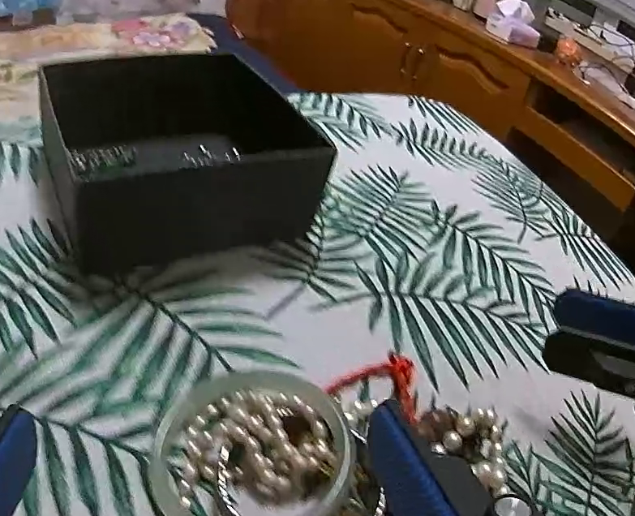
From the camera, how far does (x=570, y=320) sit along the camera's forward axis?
0.21 m

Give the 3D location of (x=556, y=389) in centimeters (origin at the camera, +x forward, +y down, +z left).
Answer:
(25.1, 6.9, -13.7)

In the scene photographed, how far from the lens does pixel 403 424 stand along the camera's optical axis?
0.349ft

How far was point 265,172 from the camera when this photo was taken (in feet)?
0.74

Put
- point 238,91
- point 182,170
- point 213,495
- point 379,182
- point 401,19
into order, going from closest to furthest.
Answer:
point 213,495, point 182,170, point 238,91, point 379,182, point 401,19

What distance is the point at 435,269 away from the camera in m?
0.29

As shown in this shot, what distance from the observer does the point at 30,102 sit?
2.844 feet

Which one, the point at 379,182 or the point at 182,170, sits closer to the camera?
the point at 182,170

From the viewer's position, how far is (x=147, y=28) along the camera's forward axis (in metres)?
1.29

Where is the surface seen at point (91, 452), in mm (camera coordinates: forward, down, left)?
(156, 70, 79)

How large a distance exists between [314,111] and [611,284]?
0.28 metres

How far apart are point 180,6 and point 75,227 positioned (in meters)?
2.15

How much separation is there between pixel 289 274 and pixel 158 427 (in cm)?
10.7

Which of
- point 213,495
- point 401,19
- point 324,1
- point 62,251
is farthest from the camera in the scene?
point 324,1

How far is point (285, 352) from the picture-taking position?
8.51 inches

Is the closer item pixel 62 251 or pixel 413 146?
pixel 62 251

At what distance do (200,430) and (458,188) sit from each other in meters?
0.28

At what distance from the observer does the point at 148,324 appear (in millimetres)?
204

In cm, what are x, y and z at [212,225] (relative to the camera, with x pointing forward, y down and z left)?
(23.1, -1.6, 4.9)

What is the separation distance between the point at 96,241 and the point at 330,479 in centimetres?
13.7

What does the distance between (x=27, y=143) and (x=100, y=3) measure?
191.2 centimetres

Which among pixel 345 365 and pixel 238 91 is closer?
pixel 345 365

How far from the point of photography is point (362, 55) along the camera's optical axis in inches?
63.23
